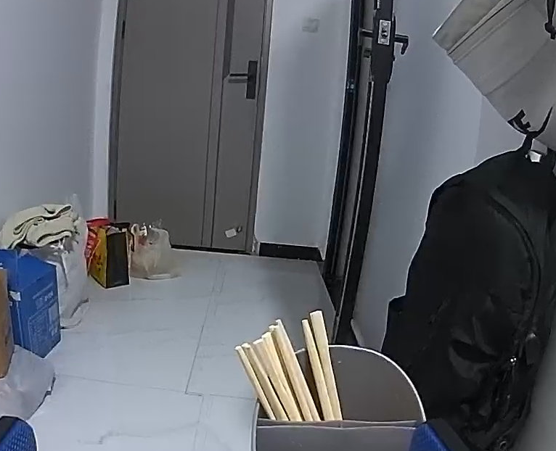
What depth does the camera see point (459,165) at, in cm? 87.8
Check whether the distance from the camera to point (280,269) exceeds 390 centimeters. nope
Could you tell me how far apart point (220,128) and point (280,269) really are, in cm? 83.9
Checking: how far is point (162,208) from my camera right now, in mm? 2527
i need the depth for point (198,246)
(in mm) 2584
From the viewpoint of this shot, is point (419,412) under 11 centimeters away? nope
